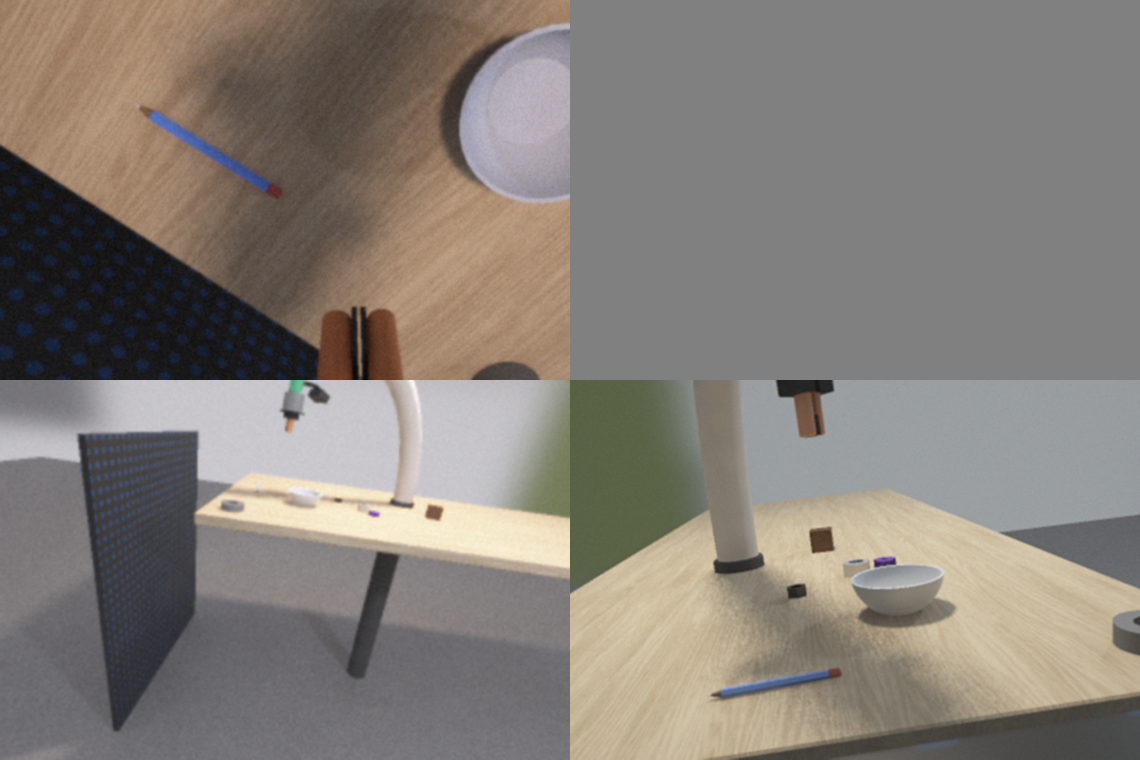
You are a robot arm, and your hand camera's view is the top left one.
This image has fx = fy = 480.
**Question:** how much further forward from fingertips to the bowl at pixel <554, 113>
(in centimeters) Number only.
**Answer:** 19.5

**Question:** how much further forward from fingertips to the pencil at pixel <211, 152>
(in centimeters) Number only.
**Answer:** 19.7

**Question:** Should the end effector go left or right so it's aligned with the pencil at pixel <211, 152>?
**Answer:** left

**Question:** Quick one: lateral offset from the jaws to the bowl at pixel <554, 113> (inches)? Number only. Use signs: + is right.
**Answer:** +5.1

